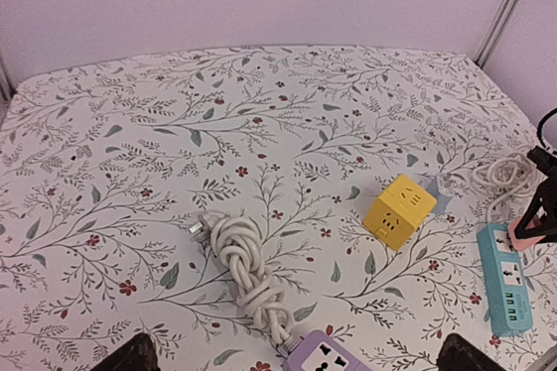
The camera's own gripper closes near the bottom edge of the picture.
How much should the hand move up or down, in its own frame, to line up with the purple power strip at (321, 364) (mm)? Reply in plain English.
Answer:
In the wrist view, the vertical jog that puts the tool tip in line with the purple power strip at (321, 364) is 180 millimeters down.
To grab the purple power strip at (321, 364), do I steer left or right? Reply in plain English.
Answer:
The purple power strip at (321, 364) lies to the gripper's right.
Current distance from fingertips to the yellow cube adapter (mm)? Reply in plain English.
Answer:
From the fingertips, the distance to the yellow cube adapter comes to 299 millimeters.
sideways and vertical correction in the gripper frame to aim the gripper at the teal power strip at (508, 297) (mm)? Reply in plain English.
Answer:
The sideways and vertical offset from the gripper's axis to the teal power strip at (508, 297) is 267 millimeters right and 190 millimeters down.
